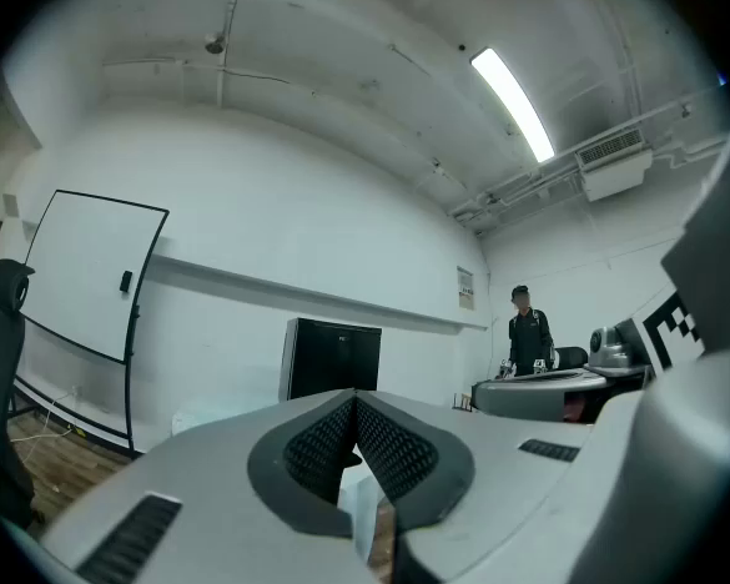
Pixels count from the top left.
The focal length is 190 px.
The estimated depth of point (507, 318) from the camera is 2.42 meters.
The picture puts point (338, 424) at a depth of 0.08 meters.
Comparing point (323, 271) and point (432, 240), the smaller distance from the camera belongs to point (323, 271).
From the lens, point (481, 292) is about 2.60 meters away.
